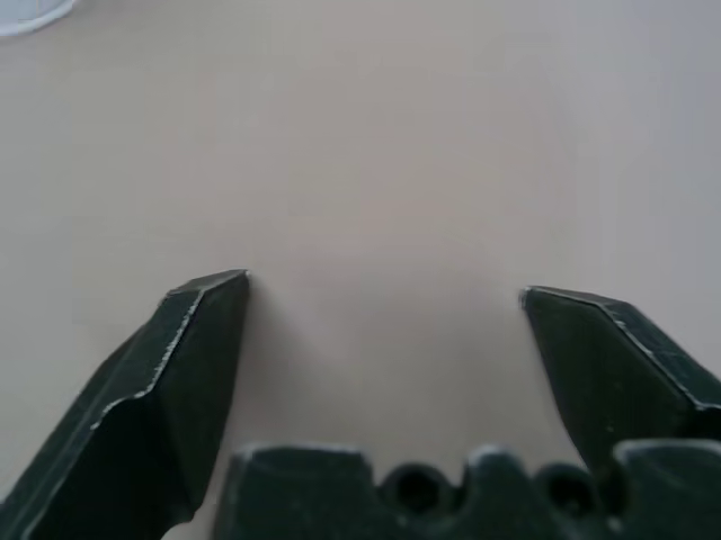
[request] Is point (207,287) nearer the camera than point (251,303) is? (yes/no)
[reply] Yes
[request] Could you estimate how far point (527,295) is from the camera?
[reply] 9.3 cm
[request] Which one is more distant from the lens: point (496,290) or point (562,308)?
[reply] Point (496,290)
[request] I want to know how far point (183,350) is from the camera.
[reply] 6.4 cm
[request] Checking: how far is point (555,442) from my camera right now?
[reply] 8.7 cm
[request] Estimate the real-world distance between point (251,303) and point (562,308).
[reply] 6.6 cm
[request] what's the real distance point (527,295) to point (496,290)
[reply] 1.3 cm
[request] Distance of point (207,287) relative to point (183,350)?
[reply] 1.6 cm
